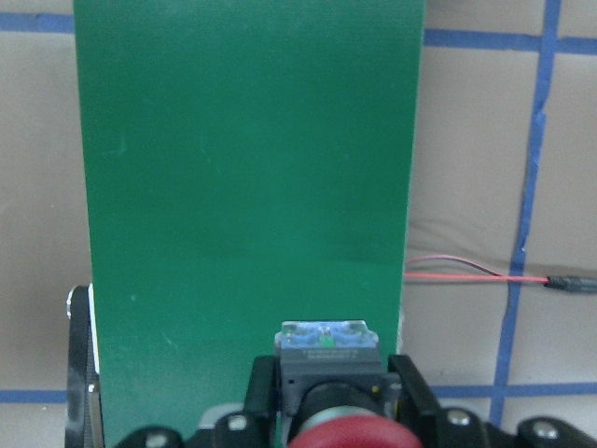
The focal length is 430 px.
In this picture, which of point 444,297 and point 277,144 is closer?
point 277,144

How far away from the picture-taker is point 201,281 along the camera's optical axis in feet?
0.676

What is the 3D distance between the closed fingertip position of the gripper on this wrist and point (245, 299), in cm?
6.6

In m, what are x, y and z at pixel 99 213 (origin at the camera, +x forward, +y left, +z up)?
(0.197, 0.091, 0.005)

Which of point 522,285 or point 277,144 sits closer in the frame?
point 277,144

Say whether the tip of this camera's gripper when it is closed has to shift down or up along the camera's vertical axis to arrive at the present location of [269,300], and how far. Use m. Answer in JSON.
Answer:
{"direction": "up", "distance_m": 0.021}

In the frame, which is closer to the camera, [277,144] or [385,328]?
[277,144]

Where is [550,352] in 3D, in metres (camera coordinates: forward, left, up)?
(0.349, -0.202, -0.104)

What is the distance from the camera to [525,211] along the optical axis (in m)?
0.320

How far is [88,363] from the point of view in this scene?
0.241 meters

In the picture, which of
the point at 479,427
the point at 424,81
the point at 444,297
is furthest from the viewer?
the point at 444,297

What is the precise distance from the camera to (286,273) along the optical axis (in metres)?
0.207

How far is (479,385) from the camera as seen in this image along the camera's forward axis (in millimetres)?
350

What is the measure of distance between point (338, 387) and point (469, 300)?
0.244m

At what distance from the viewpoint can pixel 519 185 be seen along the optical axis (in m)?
0.315

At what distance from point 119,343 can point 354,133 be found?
0.162 metres

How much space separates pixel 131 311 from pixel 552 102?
1.003ft

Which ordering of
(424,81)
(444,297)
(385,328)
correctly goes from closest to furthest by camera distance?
1. (385,328)
2. (424,81)
3. (444,297)

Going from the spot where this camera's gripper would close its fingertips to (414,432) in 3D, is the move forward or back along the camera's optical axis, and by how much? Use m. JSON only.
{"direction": "back", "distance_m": 0.040}

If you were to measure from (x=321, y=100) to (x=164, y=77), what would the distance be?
0.224 ft

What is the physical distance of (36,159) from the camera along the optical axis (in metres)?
0.281

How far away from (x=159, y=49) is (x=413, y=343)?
10.61 inches

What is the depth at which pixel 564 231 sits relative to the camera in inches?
12.87

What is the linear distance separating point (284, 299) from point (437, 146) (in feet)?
0.547

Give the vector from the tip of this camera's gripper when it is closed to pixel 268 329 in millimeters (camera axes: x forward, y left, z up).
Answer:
(57, 28, 5)

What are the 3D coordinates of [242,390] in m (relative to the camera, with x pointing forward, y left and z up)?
(0.234, 0.032, -0.090)

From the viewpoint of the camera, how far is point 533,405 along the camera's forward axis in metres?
0.359
